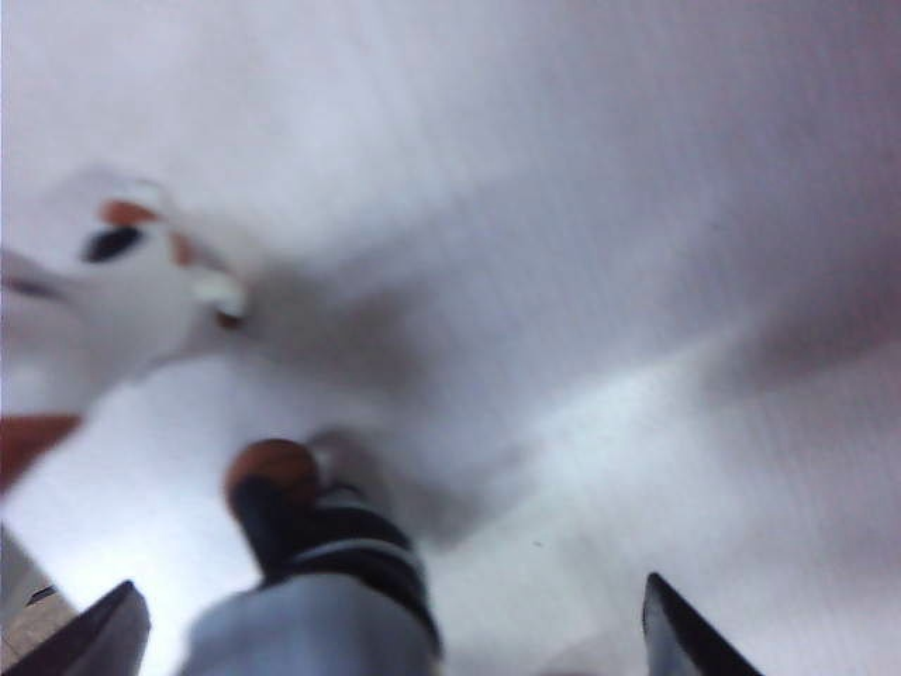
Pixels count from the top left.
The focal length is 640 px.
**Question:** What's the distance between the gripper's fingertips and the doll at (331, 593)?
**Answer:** 2.2 centimetres

